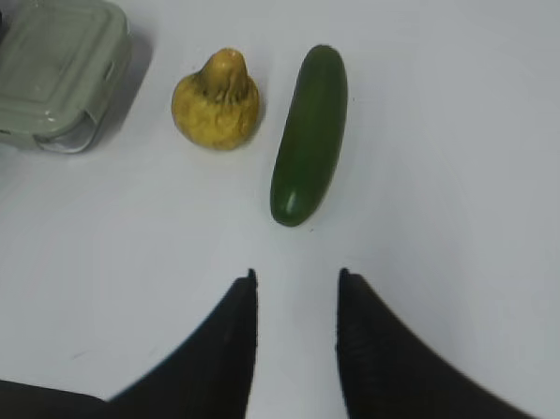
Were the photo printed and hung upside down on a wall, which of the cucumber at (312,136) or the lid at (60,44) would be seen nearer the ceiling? the cucumber
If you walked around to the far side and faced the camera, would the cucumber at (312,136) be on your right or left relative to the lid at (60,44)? left
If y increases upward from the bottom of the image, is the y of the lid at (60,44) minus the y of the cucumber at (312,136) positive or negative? positive
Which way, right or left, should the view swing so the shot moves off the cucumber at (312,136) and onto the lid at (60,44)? left
